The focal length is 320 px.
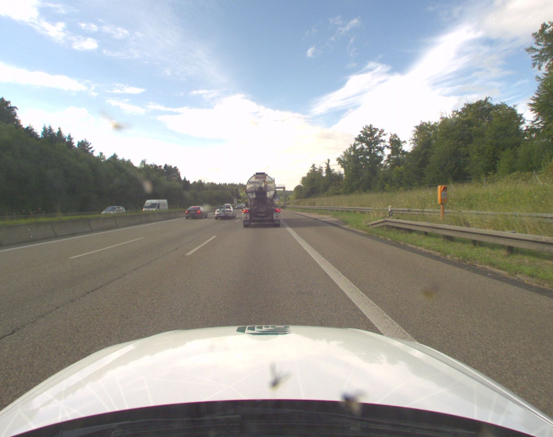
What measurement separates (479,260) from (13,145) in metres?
51.5

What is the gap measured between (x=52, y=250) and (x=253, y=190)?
12223 millimetres

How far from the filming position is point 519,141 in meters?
48.2

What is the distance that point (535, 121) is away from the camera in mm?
52594

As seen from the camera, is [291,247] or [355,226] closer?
[291,247]

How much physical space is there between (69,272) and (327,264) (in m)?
6.19

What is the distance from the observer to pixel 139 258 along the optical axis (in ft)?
30.2

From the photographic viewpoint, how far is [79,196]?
54302 mm

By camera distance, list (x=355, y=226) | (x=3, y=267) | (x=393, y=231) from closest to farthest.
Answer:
(x=3, y=267), (x=393, y=231), (x=355, y=226)

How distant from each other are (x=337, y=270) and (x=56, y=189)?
181ft

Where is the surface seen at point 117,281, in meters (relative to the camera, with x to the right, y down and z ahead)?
(-3.27, 1.27, 6.55)

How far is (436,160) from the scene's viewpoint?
63779 mm

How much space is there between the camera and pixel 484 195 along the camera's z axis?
780 inches

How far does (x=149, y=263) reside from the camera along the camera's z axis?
28.3 ft

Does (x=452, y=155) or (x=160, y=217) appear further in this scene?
(x=452, y=155)

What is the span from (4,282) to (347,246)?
9443mm

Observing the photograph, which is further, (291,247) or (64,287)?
(291,247)

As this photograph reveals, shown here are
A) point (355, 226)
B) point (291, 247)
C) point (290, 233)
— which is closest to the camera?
point (291, 247)

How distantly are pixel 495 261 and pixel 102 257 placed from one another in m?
10.2

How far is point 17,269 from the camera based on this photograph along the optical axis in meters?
7.77

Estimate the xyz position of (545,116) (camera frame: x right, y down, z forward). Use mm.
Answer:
(42655, -16176, 53391)

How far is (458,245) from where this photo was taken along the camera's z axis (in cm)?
987

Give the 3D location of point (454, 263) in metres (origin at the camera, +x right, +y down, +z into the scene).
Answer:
(4.36, 1.08, 8.35)
